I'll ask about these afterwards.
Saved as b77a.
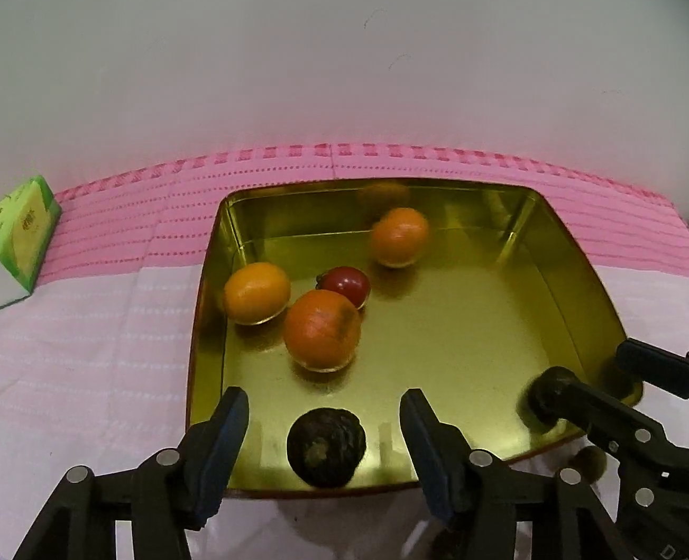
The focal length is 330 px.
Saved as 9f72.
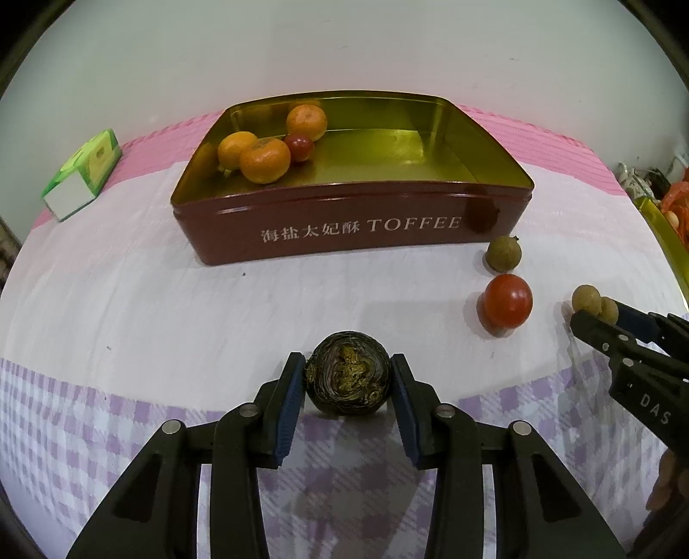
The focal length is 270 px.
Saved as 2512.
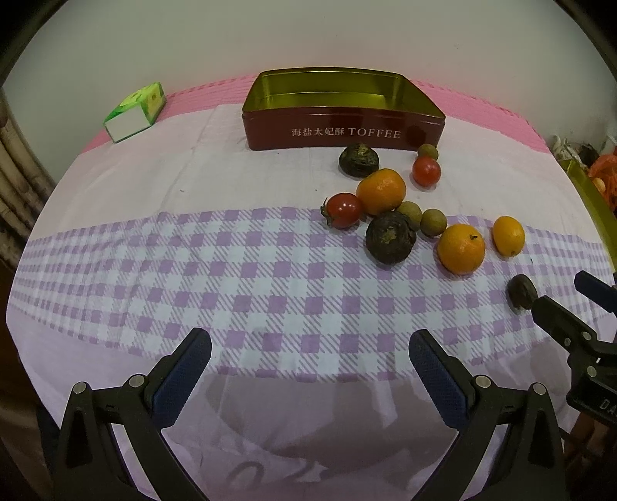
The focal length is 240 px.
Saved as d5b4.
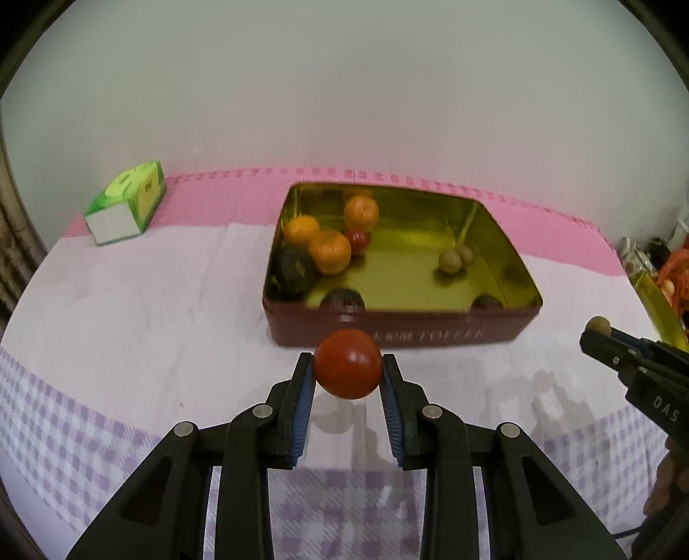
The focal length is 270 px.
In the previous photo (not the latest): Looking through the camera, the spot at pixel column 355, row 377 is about 13.7 centimetres away.
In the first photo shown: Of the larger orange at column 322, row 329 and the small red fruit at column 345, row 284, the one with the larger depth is the small red fruit.
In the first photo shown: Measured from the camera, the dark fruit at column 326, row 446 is 12.7 centimetres away.
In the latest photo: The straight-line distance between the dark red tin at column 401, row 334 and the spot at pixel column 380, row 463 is 9.5 centimetres.
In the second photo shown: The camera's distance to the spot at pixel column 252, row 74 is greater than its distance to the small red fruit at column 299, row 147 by 7.2 centimetres.
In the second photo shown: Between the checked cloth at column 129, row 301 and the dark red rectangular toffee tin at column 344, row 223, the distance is 16.0 centimetres.
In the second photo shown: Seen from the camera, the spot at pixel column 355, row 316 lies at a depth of 14.2 centimetres.
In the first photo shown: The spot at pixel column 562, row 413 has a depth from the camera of 11.6 centimetres.
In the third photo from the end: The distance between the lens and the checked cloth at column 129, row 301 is 14.2 centimetres.
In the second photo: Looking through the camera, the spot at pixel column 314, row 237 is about 15.1 centimetres away.
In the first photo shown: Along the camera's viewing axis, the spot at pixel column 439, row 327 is 19.8 centimetres out.
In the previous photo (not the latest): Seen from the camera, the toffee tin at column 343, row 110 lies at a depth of 20.5 centimetres.
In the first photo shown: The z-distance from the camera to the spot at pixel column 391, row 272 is 22.3 centimetres.
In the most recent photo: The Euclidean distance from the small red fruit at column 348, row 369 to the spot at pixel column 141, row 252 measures 31.4 centimetres.
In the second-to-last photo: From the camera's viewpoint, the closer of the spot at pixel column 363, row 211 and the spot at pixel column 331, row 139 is the spot at pixel column 363, row 211.
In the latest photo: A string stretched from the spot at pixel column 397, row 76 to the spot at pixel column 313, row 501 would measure 48.1 centimetres.
